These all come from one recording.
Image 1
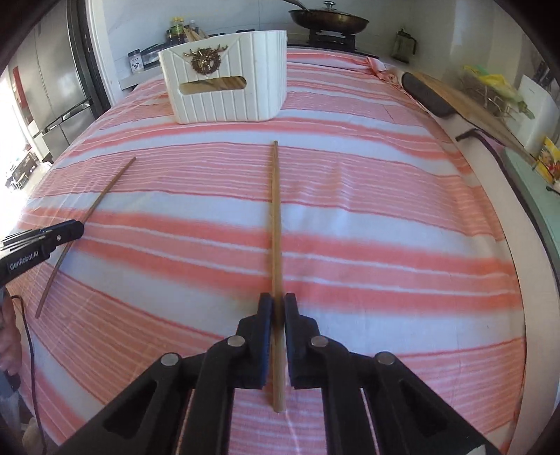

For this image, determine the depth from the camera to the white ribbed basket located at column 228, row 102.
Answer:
Roughly 22.8 cm.
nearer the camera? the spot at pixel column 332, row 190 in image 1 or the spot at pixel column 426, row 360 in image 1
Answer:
The spot at pixel column 426, row 360 in image 1 is closer to the camera.
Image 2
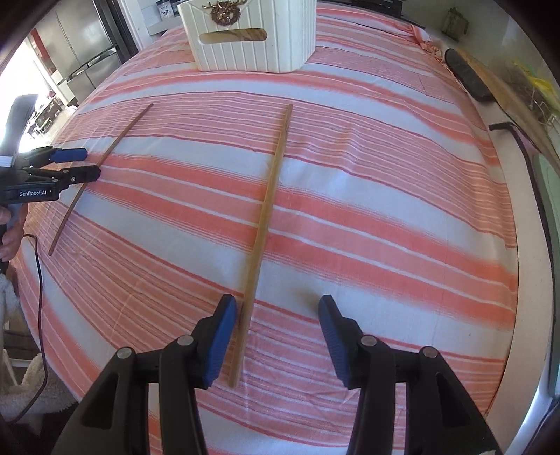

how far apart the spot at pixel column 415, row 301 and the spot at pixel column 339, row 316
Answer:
It's about 6.8 cm.
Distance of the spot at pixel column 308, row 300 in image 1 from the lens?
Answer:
Roughly 12.8 cm.
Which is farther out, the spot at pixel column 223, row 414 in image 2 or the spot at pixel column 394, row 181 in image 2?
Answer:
The spot at pixel column 394, row 181 in image 2 is more distant.
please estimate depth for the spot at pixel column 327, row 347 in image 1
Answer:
The camera is 7.4 cm from the spot at pixel column 327, row 347 in image 1.
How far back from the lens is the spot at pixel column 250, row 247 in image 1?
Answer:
It's roughly 14.9 cm from the lens.
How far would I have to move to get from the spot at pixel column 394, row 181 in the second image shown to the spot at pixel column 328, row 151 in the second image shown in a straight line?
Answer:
About 5.9 cm apart.
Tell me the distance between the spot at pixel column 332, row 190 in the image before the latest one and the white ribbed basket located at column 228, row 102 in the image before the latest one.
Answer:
About 18.1 cm.
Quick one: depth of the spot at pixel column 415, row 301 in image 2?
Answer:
Roughly 11.9 cm from the viewpoint.
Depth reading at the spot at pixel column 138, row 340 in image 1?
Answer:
Estimated at 11.0 cm.
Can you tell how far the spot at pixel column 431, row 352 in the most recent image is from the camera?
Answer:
Approximately 6.2 cm.
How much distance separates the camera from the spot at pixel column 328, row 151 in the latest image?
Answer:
I'd estimate 16.0 cm.
